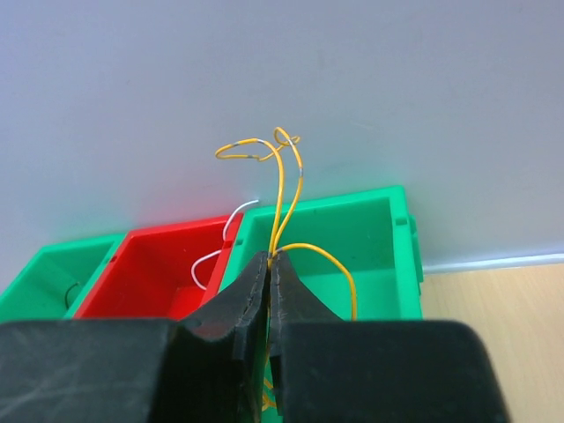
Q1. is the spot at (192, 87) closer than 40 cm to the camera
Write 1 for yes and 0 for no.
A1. 1

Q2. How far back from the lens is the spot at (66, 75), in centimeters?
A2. Approximately 22 cm.

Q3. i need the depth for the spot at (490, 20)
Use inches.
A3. About 6 in from the camera.

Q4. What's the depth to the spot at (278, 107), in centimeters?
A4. Roughly 21 cm from the viewpoint.

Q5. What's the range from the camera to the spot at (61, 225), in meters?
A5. Approximately 0.33 m.

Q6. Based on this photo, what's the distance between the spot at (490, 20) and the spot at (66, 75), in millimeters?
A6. Roughly 244 mm.

